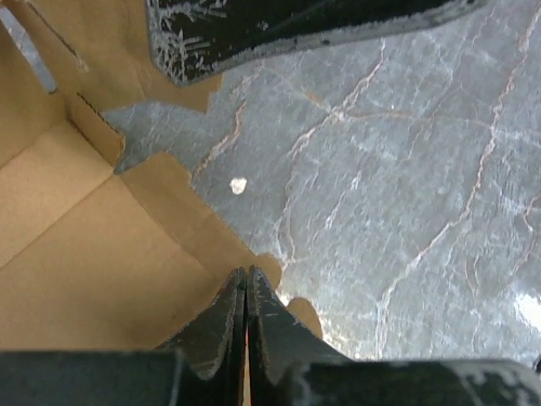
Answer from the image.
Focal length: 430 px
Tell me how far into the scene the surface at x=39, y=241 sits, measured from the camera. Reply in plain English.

The camera is separated from the surface at x=39, y=241 by 14.7cm.

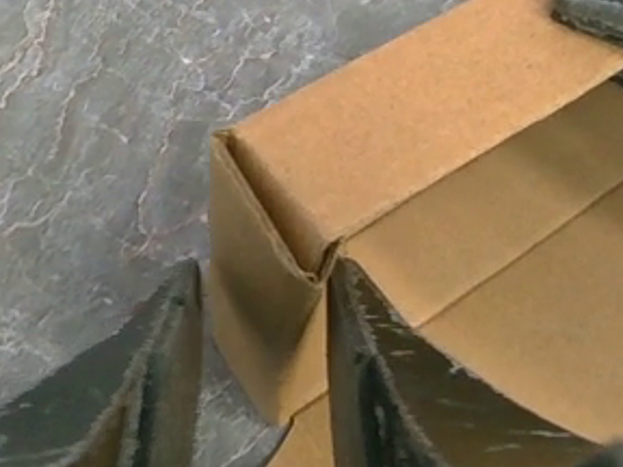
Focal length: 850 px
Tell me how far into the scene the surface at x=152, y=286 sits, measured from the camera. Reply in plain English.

The camera is separated from the surface at x=152, y=286 by 19.1cm.

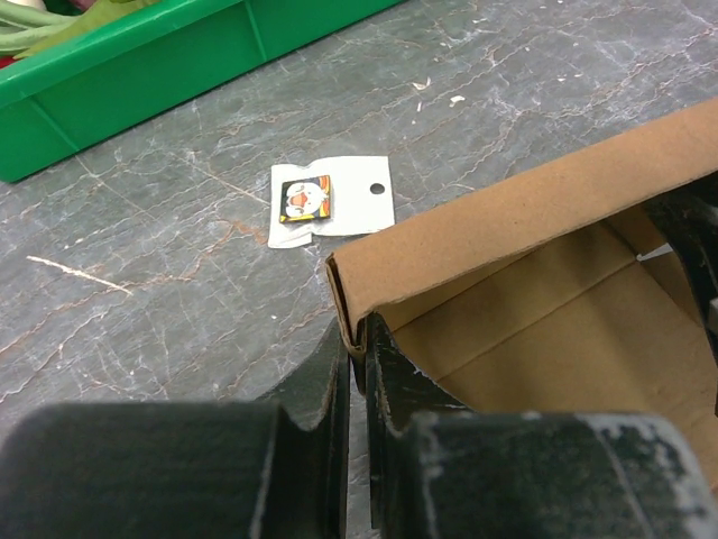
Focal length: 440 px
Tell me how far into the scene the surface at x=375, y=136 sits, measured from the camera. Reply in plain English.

The camera is separated from the surface at x=375, y=136 by 25.3cm.

